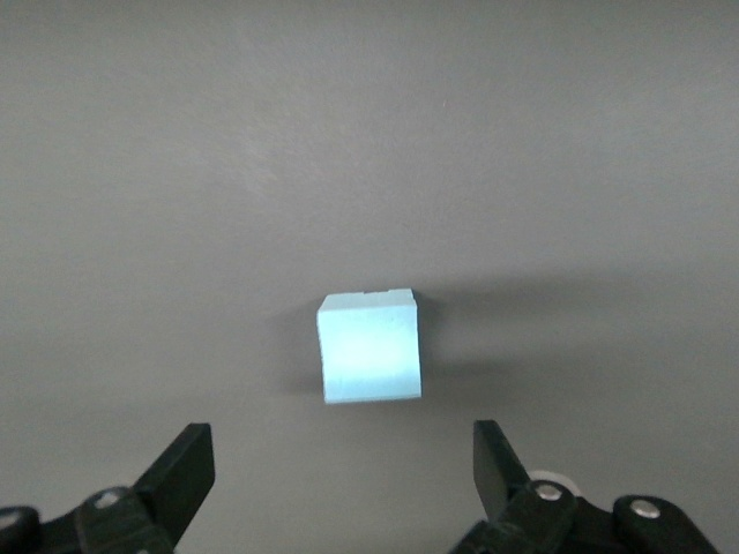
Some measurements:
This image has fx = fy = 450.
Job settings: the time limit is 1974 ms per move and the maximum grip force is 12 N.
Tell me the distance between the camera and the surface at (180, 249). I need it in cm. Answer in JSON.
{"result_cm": 32.2}
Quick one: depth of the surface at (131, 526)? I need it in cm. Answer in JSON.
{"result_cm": 9.1}
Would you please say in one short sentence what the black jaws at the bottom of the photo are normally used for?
They are normally used for grasping and holding objects.
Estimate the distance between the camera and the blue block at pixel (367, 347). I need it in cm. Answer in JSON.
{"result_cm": 27.1}
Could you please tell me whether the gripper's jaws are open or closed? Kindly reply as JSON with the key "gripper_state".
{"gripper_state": "open"}
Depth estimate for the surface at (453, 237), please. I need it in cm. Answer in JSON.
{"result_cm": 31.9}
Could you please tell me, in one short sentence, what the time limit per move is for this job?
The time limit is 1974 ms per move.
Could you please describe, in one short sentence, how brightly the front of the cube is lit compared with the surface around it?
The front of the cube is much brighter than the dim grey surface around it.
